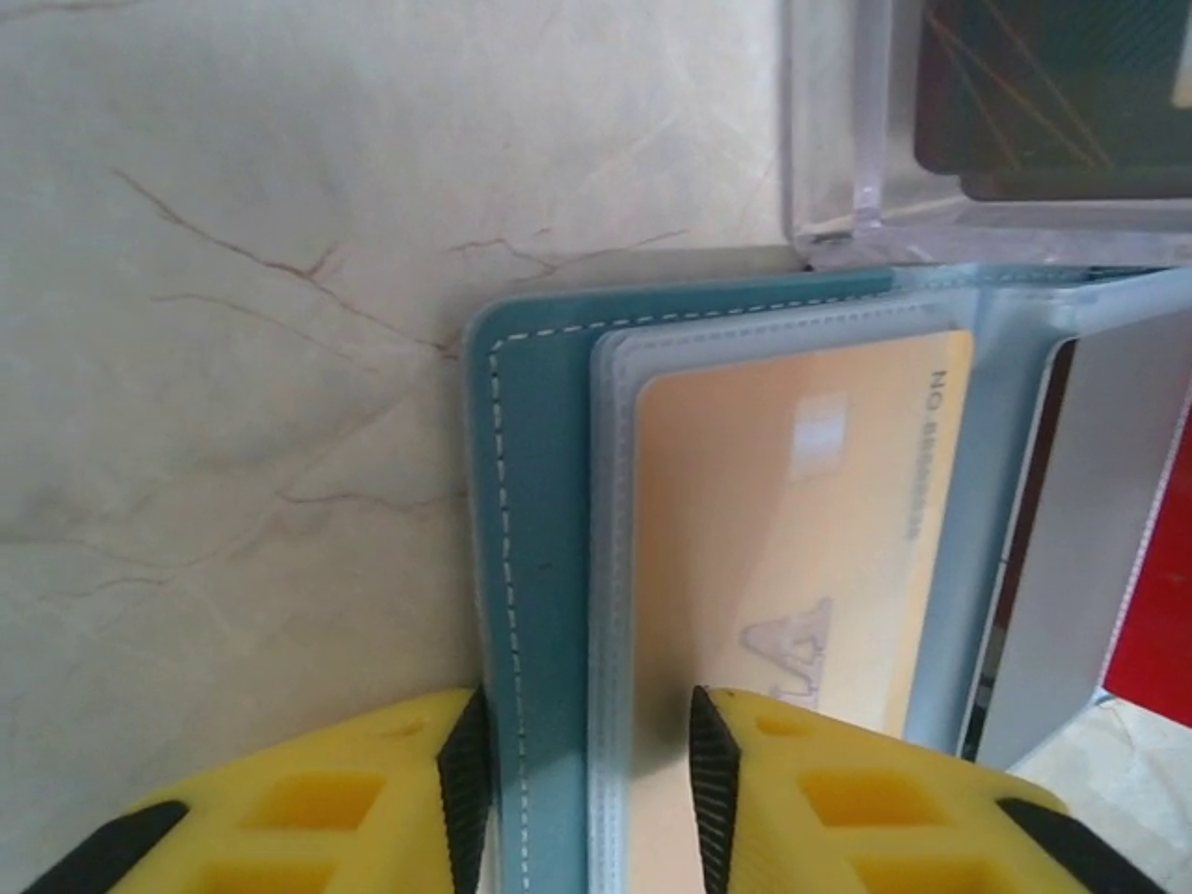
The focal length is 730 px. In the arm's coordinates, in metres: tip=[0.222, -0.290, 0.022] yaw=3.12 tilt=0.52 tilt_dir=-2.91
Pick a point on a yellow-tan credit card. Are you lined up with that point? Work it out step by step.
Yellow-tan credit card: pixel (801, 541)
Where the gripper would land: (591, 726)
Gap right in the image ≈ 0.029 m
Gap up in the image ≈ 0.022 m
Image right, in the arm's axes = (cos(yaw), sin(yaw)) = (cos(3.12), sin(3.12)) = (-1.000, 0.022)
Image up, in the arm's axes = (-sin(yaw), cos(yaw)) = (-0.022, -1.000)
Move = gap right × image right + gap up × image up = 0.029 × (-1.000, 0.022) + 0.022 × (-0.022, -1.000) = (-0.029, -0.021) m
Goal = tip + move = (0.222, -0.290) + (-0.029, -0.021) = (0.193, -0.311) m
Distance to move = √((-0.029)² + (-0.021)²) = 0.036 m
Lined up (within 0.02 m)? 0.036 ≥ 0.02, so no
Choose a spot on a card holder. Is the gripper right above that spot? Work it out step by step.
Card holder: pixel (500, 559)
Where the gripper would land: (591, 726)
Gap right in the image ≈ -0.011 m
Gap up in the image ≈ 0.026 m
Image right, in the arm's axes = (cos(yaw), sin(yaw)) = (cos(3.12), sin(3.12)) = (-1.000, 0.022)
Image up, in the arm's axes = (-sin(yaw), cos(yaw)) = (-0.022, -1.000)
Move = gap right × image right + gap up × image up = -0.011 × (-1.000, 0.022) + 0.026 × (-0.022, -1.000) = (0.010, -0.026) m
Goal = tip + move = (0.222, -0.290) + (0.010, -0.026) = (0.232, -0.316) m
Distance to move = √(0.010² + (-0.026)²) = 0.028 m
Lined up (within 0.02 m)? 0.028 ≥ 0.02, so no
